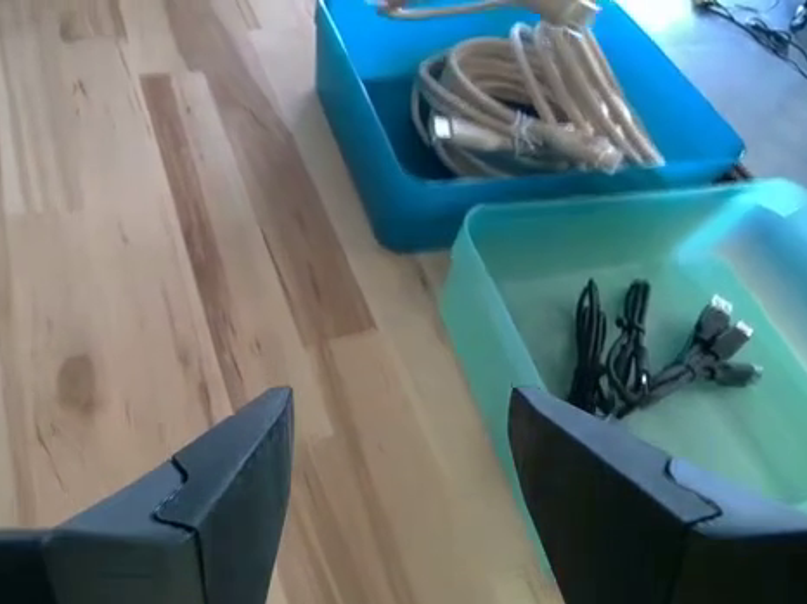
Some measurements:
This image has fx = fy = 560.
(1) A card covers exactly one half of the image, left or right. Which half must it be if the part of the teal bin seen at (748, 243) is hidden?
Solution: right
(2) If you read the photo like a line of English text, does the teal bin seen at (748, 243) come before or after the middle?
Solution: after
